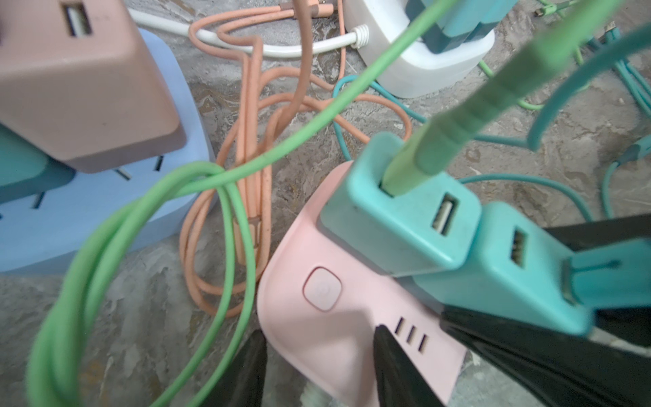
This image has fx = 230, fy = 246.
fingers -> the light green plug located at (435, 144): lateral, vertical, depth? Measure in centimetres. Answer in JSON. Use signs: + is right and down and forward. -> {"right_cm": 2.6, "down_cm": -7.7, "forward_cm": -1.2}
